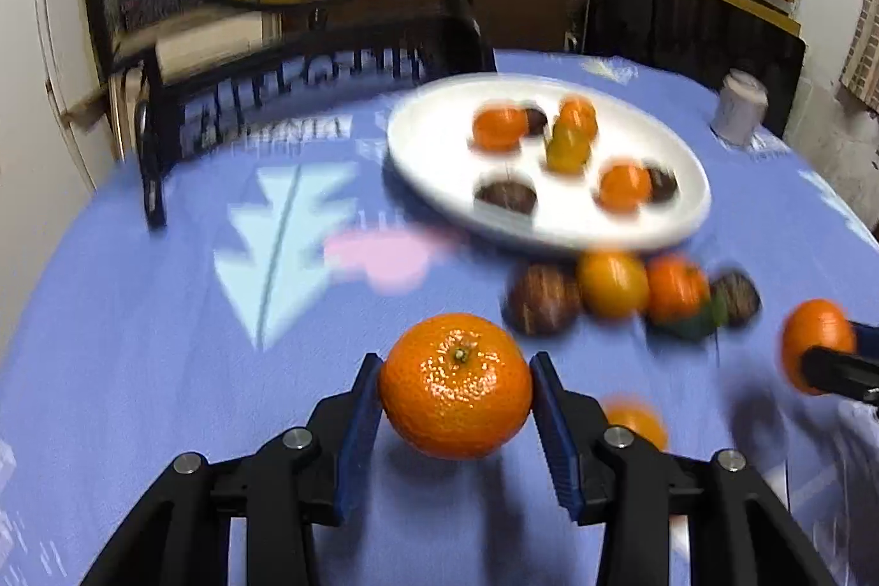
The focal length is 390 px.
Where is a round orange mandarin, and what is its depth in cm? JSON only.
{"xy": [456, 385], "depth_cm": 9.7}
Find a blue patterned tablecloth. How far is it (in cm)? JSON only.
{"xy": [147, 358], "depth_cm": 16.5}
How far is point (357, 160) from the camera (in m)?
0.305
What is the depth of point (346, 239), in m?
0.240
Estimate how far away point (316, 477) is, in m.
0.067
